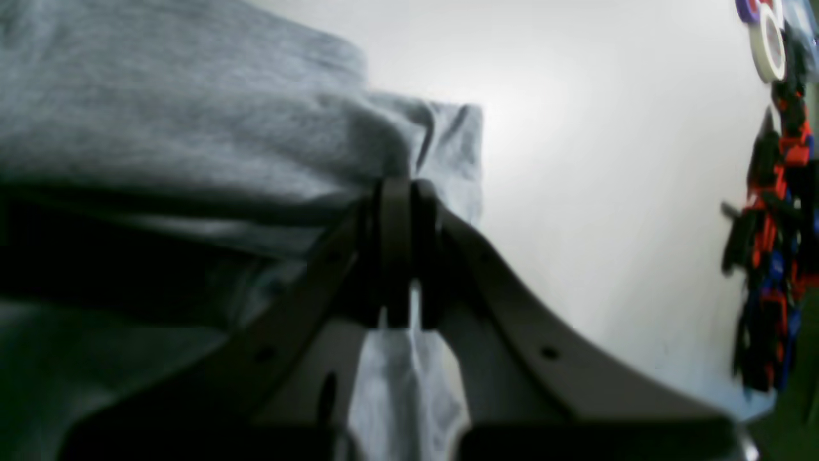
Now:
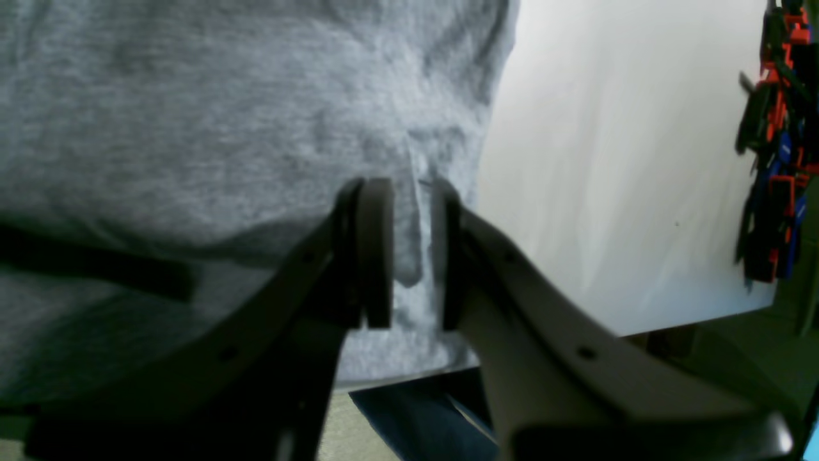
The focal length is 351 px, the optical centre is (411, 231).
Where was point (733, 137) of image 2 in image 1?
[718, 261]
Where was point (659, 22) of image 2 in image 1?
[632, 173]
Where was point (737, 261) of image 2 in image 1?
[735, 373]
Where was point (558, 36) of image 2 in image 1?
[534, 202]
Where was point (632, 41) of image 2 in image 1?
[606, 193]
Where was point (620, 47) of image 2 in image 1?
[595, 200]
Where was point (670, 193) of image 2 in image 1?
[656, 319]
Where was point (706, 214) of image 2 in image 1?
[698, 334]
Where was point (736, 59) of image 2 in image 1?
[719, 188]
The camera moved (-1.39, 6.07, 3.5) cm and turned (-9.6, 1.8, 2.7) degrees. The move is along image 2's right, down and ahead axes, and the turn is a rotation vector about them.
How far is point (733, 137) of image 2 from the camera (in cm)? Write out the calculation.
Same point in image 1: (718, 261)
Lens distortion: small
Without the rotation = (718, 261) rotated by (9.6, -1.8, -2.7) degrees = (700, 188)
Parallax in y = 188 - 137 = 51 px
Pixels from centre = 188 - 231 = -43 px
Depth = (focal length · move down - pixels from centre · move ahead) / parallax = (351 · 6.07 - (-43) · 3.5) / 51 = (2130.57 - (-150.5)) / 51 = 2281.07 / 51 = 44.7 cm
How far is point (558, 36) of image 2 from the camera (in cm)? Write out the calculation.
Same point in image 1: (534, 202)
Lens distortion: small
Without the rotation = (534, 202) rotated by (9.6, -1.8, -2.7) degrees = (522, 136)
Parallax in y = 136 - 36 = 100 px
Pixels from centre = 136 - 231 = -95 px
Depth = (focal length · move down - pixels from centre · move ahead) / parallax = (351 · 6.07 - (-95) · 3.5) / 100 = (2130.57 - (-332.5)) / 100 = 2463.07 / 100 = 24.6 cm
